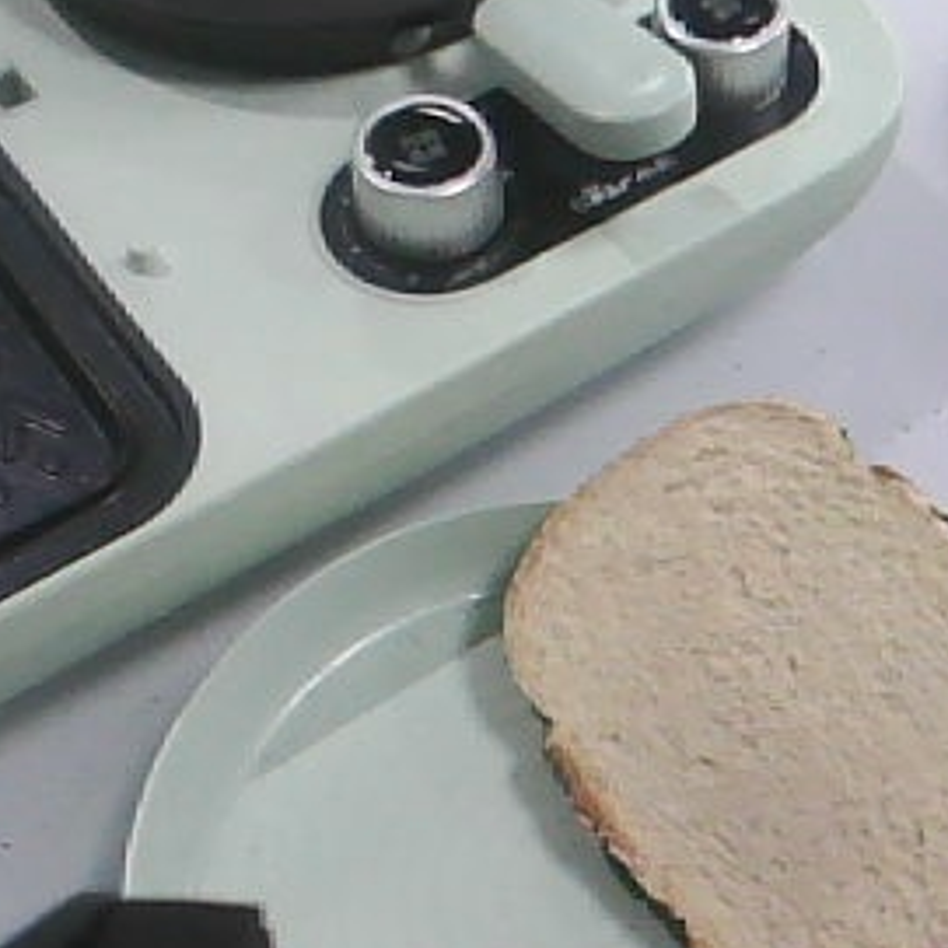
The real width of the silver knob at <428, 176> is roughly three centimetres.
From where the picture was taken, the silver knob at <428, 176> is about thirty-nine centimetres away.
